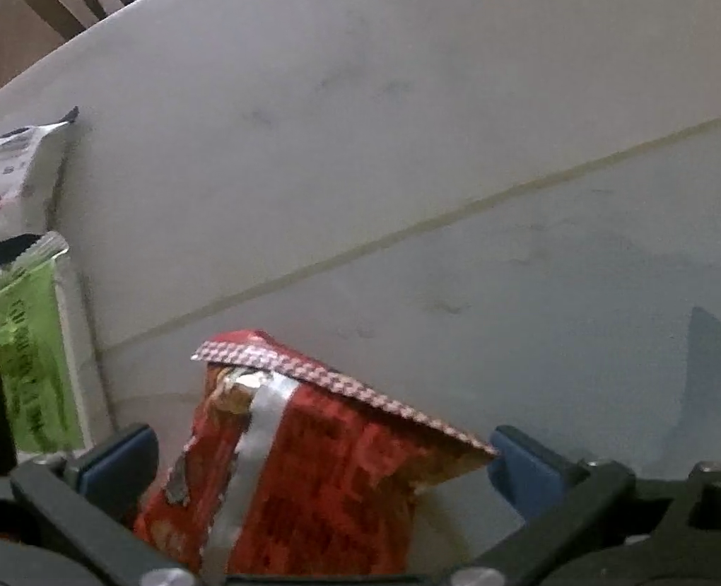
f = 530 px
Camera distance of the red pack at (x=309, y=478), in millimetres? Roughly 117 millimeters.
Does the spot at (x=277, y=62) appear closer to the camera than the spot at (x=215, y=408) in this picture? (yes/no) no
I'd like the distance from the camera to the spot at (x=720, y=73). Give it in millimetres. Depth: 168 millimeters.
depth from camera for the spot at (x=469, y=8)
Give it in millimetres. Roughly 193 millimeters from the viewpoint.
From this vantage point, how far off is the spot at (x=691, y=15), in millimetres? Estimated at 175 millimeters.
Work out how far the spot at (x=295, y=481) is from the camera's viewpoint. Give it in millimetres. Estimated at 116 millimeters.
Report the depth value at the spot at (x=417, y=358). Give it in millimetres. Around 165 millimeters.
